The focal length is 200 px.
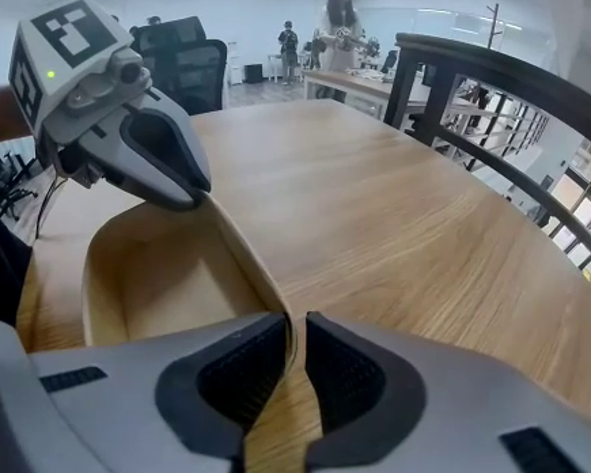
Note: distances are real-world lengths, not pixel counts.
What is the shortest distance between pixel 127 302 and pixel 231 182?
207 millimetres

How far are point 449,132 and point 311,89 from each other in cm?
134.8

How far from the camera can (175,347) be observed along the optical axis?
65 millimetres

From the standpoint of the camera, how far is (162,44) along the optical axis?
0.590 meters

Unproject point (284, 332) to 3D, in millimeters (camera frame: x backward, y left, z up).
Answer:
(-103, 6, -50)

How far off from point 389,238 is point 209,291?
19.9 centimetres

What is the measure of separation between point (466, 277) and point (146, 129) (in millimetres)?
362

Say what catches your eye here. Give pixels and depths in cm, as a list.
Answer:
- container (155, 273): 16.4 cm

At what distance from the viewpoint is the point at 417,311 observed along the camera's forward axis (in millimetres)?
175

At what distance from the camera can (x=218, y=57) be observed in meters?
0.727

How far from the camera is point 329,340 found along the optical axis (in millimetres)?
87

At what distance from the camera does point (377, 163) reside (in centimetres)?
34.6

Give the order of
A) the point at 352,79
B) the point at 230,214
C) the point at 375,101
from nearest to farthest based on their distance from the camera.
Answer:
the point at 230,214 → the point at 375,101 → the point at 352,79

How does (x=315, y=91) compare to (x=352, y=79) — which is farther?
(x=315, y=91)

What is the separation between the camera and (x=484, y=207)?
0.909ft

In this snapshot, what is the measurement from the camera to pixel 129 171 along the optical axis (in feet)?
0.390

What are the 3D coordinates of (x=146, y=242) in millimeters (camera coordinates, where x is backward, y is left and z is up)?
(-171, 142, -9)

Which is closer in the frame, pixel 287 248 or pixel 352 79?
pixel 287 248
